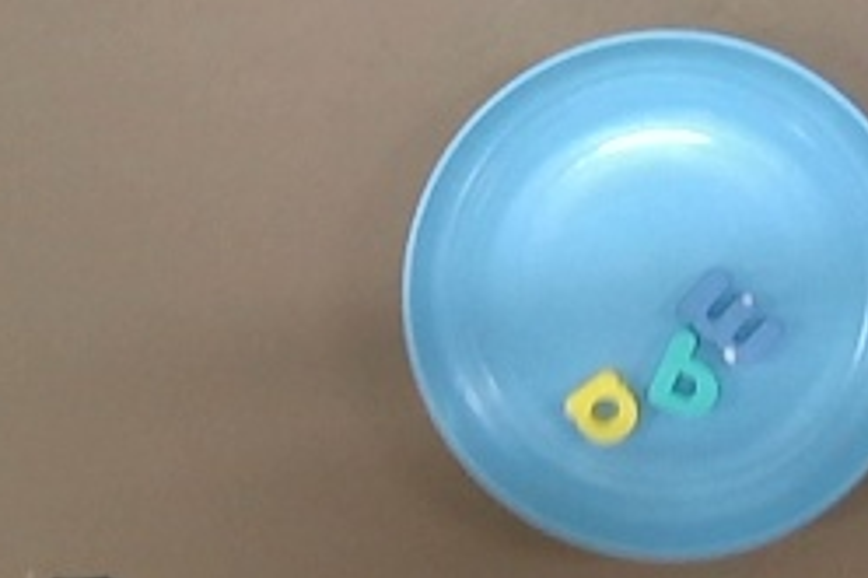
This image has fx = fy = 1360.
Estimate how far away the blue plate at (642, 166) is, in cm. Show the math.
Real span ~ 19.7 cm
Opposite edges: (668, 33), (668, 558)
Span in pixels = 558 - 33 = 525 px
Distance from the camera = focal length * real span / span in pixels = 1360 * 19.7 / 525 = 51.0 cm
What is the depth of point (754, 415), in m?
0.524
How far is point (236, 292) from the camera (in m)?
0.531
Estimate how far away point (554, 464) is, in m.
0.521
